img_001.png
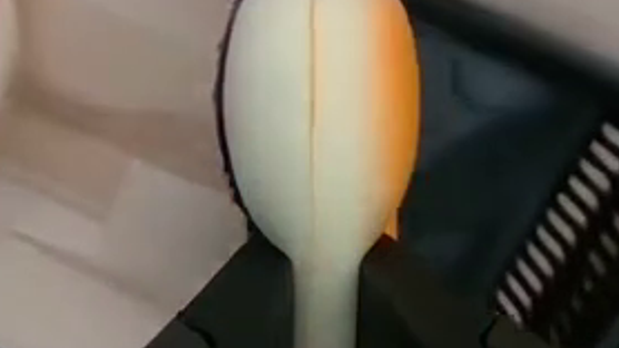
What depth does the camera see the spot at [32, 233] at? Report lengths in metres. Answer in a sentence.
The spot at [32, 233] is at a depth of 0.27 meters.

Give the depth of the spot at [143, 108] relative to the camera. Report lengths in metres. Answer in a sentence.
The range from the camera to the spot at [143, 108] is 0.25 meters.

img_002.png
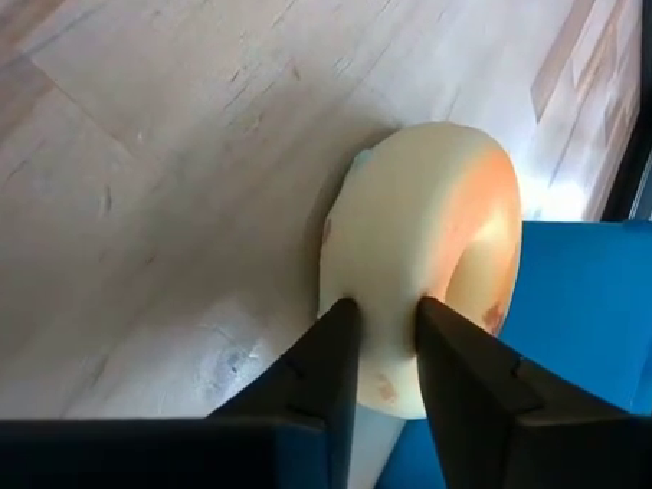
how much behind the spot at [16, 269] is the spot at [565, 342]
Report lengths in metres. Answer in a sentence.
Compared with the spot at [16, 269], the spot at [565, 342] is farther from the lens by 0.09 meters.

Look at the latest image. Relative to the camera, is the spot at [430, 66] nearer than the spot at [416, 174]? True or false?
False

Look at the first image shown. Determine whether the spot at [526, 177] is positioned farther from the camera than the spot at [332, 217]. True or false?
True

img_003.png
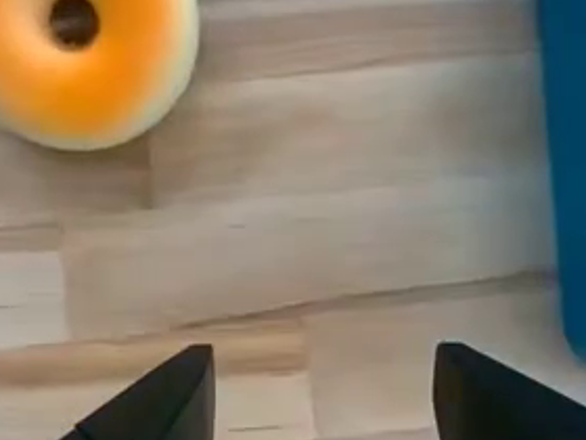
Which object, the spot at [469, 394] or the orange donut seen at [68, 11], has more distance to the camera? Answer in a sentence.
As for the spot at [469, 394] and the orange donut seen at [68, 11], the farther away is the orange donut seen at [68, 11].

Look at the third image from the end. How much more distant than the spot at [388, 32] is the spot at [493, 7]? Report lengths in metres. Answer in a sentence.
From the camera, the spot at [493, 7] is more distant than the spot at [388, 32] by 0.14 meters.

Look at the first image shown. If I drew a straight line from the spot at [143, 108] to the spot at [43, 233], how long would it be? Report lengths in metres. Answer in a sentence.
The actual distance between the spot at [143, 108] and the spot at [43, 233] is close to 0.06 meters.

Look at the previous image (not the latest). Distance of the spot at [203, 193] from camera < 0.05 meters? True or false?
False

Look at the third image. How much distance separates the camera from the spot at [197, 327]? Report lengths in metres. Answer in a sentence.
The depth of the spot at [197, 327] is 0.24 meters.

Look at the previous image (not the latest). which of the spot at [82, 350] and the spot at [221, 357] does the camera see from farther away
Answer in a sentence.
Of the two, the spot at [82, 350] and the spot at [221, 357], the farther is the spot at [221, 357].

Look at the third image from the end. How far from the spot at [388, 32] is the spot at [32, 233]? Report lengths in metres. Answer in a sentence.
In the real scene, the spot at [32, 233] and the spot at [388, 32] are separated by 0.21 meters, point to point.

